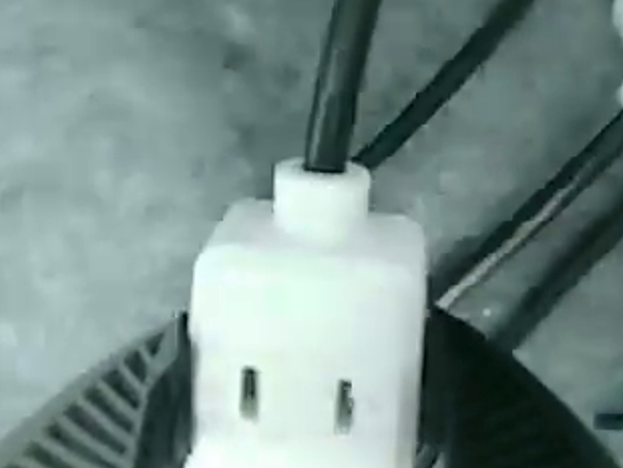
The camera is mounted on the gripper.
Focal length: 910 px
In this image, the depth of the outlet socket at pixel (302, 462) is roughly 11.8 centimetres.
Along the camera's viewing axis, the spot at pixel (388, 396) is 11.4 centimetres out.
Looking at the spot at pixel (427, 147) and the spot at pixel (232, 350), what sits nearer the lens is the spot at pixel (232, 350).
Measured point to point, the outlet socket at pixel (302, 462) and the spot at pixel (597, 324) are 8.9 centimetres apart.
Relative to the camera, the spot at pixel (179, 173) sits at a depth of 17.4 centimetres.
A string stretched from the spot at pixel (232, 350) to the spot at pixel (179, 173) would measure 6.6 centimetres.
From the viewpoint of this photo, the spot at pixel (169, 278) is 18.9 centimetres away.
